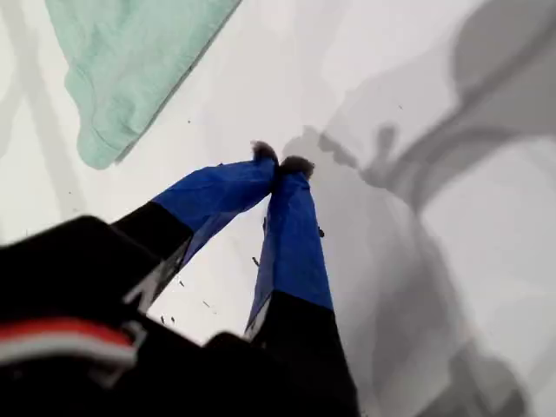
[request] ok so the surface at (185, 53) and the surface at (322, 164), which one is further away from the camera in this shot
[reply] Given the surface at (185, 53) and the surface at (322, 164), the farther one from the lens is the surface at (185, 53).
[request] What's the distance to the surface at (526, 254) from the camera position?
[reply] In this image, the depth of the surface at (526, 254) is roughly 13 centimeters.
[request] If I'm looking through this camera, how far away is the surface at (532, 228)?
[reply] The surface at (532, 228) sits 12 centimeters from the camera.
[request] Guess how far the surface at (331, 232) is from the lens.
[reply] Looking through the camera, the surface at (331, 232) is about 17 centimeters away.
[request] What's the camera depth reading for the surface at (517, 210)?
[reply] Along the camera's viewing axis, the surface at (517, 210) is 13 centimeters out.
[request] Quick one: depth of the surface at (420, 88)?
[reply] The depth of the surface at (420, 88) is 14 centimeters.
